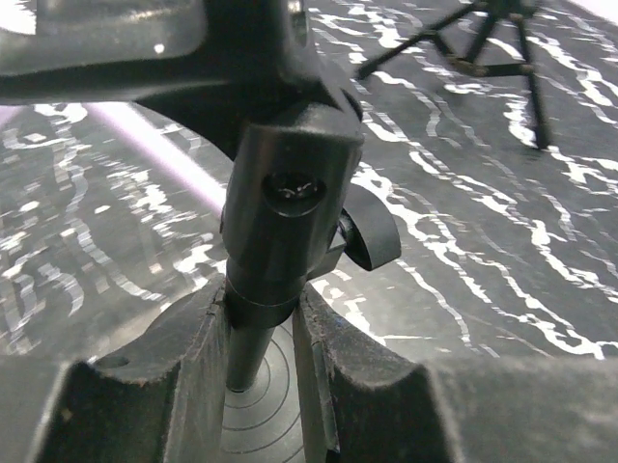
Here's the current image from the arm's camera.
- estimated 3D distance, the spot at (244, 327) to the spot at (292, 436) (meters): 0.108
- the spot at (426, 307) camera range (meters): 0.273
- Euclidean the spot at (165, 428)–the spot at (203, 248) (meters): 0.224
